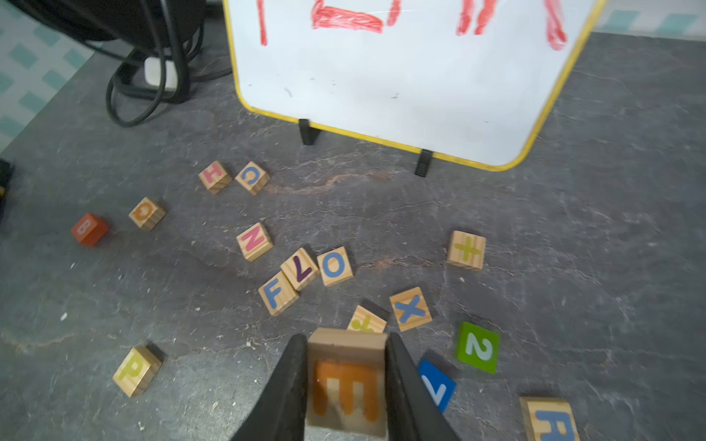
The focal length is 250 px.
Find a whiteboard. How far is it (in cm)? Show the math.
Location: (382, 88)
Edges: (236, 88), (561, 88)
Apparent size = 561 - 236 = 325 px
True size: about 35.4 cm
Depth = focal length * true size / apparent size = 250 * 35.4 / 325 = 27.2 cm
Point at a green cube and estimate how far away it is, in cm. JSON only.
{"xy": [478, 346], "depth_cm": 20.6}
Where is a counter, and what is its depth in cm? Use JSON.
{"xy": [573, 286], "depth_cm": 22.7}
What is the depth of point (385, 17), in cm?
23.2
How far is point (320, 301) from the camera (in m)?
0.26
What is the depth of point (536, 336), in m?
0.22
